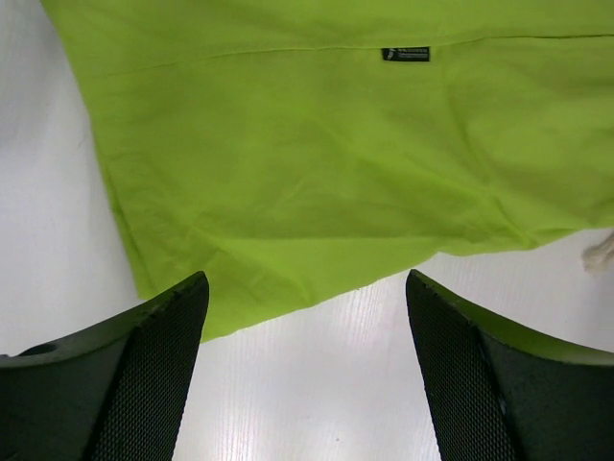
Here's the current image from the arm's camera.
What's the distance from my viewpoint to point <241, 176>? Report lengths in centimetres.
28.9 cm

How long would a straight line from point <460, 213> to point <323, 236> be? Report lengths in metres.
0.122 m

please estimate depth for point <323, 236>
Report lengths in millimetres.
300 mm

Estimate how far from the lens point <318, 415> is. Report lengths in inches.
14.5 in

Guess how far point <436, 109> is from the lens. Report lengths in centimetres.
30.2 cm

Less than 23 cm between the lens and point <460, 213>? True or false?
false

